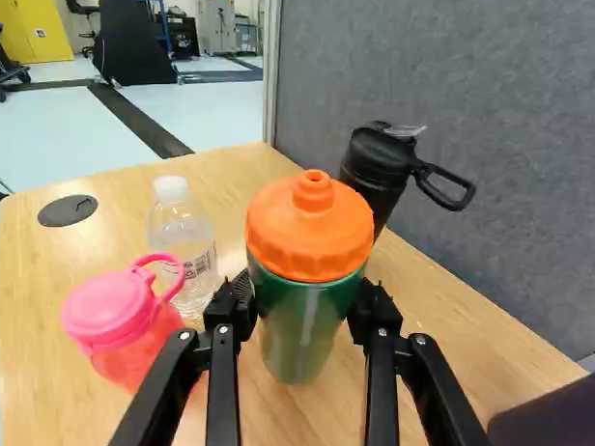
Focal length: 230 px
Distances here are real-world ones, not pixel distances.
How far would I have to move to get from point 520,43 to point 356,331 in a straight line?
Point 520,43 and point 356,331 are 15.8 inches apart.
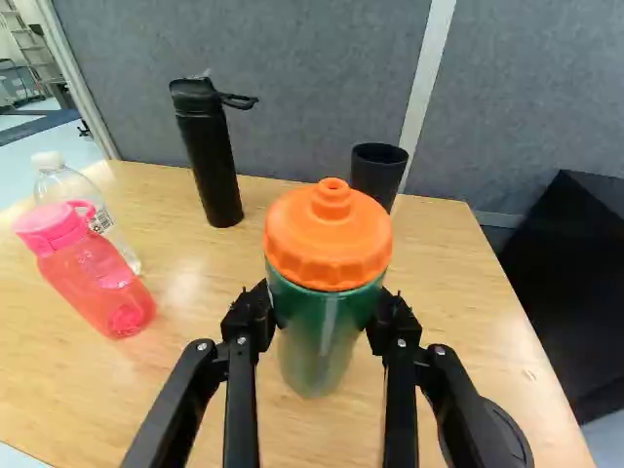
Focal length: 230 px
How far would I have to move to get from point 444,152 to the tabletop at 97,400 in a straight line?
Point 444,152 and the tabletop at 97,400 are 28.5 inches apart.
